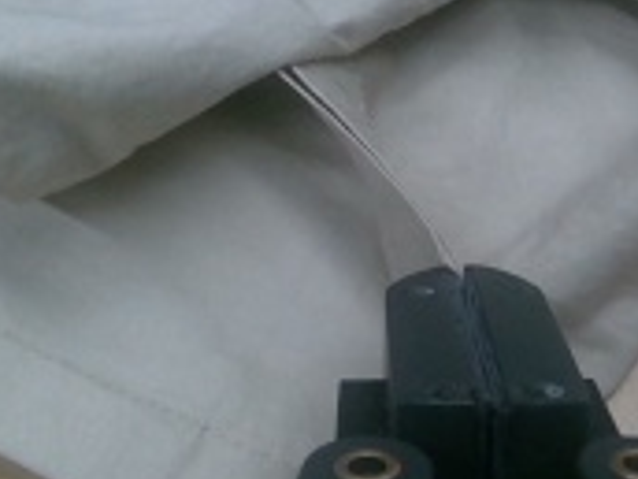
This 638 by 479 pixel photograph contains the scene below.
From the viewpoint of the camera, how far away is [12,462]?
9.6cm

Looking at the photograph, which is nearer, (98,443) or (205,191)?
(98,443)

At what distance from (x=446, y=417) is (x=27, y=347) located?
5.5 cm

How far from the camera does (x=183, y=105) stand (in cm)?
10.6

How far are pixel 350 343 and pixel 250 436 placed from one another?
0.053ft

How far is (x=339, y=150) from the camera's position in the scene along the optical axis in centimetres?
11.5

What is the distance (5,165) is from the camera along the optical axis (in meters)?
0.101

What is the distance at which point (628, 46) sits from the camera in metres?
0.126

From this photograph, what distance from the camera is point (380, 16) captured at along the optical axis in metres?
0.123

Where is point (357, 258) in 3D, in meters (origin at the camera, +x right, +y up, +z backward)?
(0.005, -0.002, -0.105)

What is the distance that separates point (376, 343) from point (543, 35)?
63mm

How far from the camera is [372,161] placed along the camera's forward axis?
4.22 inches

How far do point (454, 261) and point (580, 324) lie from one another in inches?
0.68

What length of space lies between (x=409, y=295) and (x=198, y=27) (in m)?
0.044

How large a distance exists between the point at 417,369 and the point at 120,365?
40 mm

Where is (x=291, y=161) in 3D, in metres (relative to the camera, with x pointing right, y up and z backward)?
(-0.004, 0.011, -0.116)

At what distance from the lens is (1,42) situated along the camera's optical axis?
98 millimetres

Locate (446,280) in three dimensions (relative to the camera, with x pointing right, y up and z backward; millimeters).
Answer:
(15, -5, -91)

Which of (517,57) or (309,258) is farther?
(517,57)

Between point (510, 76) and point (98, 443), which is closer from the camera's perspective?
point (98, 443)

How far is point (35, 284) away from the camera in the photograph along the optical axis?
0.104 metres
